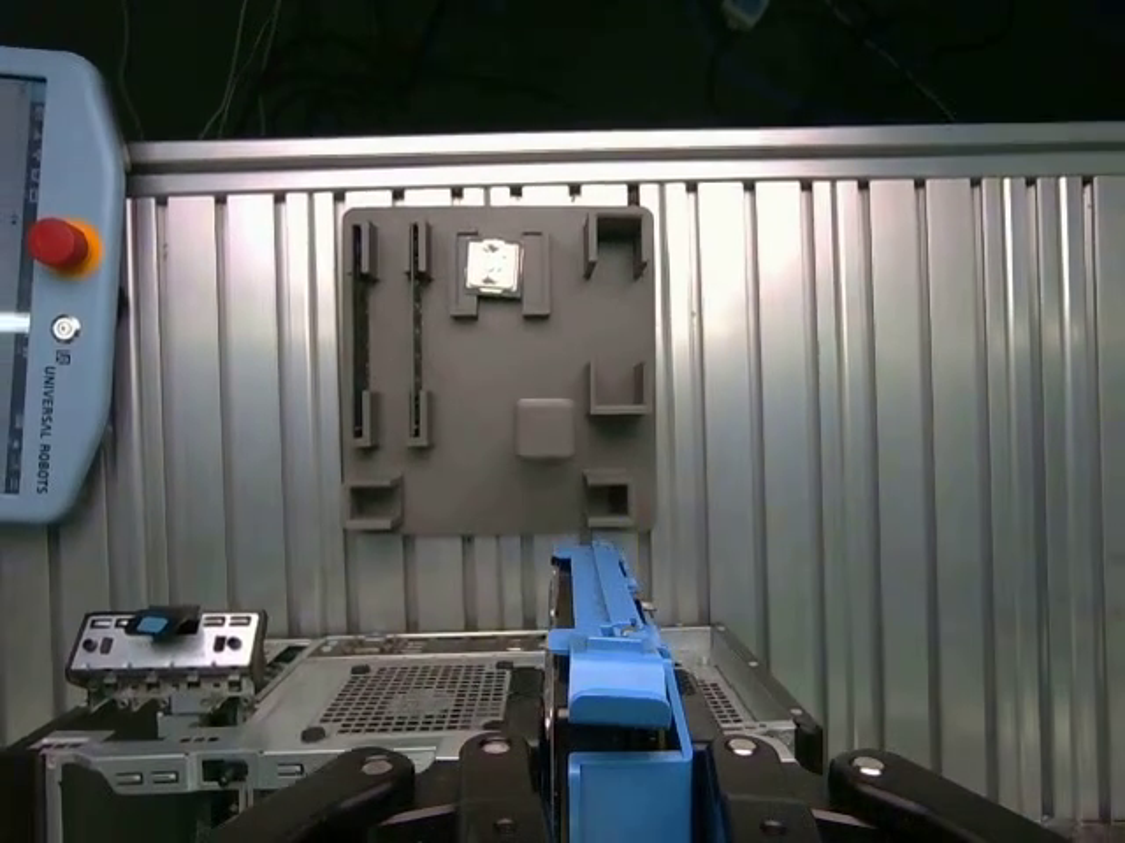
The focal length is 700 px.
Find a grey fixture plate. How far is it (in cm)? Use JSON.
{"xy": [496, 369], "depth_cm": 45.9}
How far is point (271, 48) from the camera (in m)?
1.290
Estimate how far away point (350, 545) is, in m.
0.466
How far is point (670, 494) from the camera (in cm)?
47.1
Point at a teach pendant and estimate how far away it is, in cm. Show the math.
Location: (53, 264)
Edges: (63, 53), (63, 520)
Apparent span = 520 - 53 = 467 px
True span: about 29.1 cm
Distance from the camera = focal length * true span / apparent span = 700 * 29.1 / 467 = 43.6 cm
